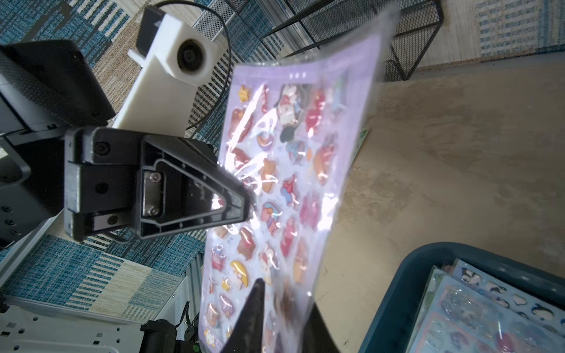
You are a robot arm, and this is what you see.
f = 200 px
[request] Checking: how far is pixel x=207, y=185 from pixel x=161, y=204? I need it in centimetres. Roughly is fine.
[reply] About 4 cm.
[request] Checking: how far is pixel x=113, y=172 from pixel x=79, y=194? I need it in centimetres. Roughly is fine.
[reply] About 2 cm.
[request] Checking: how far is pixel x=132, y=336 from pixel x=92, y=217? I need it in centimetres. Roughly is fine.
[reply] About 37 cm.
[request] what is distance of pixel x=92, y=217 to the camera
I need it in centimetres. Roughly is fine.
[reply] Close to 12 cm.
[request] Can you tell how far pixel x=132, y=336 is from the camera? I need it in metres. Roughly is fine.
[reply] I'd estimate 0.36 m.
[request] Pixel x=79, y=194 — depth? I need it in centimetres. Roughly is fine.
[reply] 11 cm.
